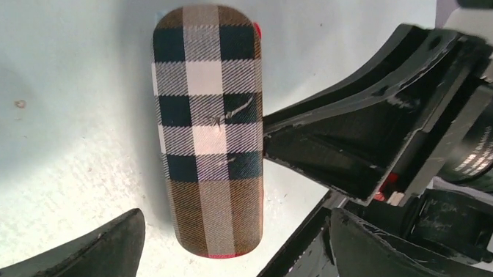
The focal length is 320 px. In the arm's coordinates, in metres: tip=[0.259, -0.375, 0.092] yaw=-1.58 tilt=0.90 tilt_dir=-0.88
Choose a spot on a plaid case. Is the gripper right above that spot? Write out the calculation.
Plaid case: pixel (207, 71)
Spot straight below the gripper: (171, 183)
Error right in the picture ~ 0.011 m
Error up in the picture ~ 0.064 m
Picture right, in the arm's axes = (cos(yaw), sin(yaw)) = (cos(-1.58), sin(-1.58)) = (-0.009, -1.000)
Picture up, in the arm's axes = (-sin(yaw), cos(yaw)) = (1.000, -0.009)
Move = error right * picture right + error up * picture up = 0.011 * (-0.009, -1.000) + 0.064 * (1.000, -0.009) = (0.064, -0.012) m
Target = tip + move = (0.259, -0.375) + (0.064, -0.012) = (0.323, -0.387) m
Distance to move = sqrt(0.064**2 + (-0.012)**2) = 0.065 m
Lined up (within 0.02 m)? 0.065 >= 0.02, so no
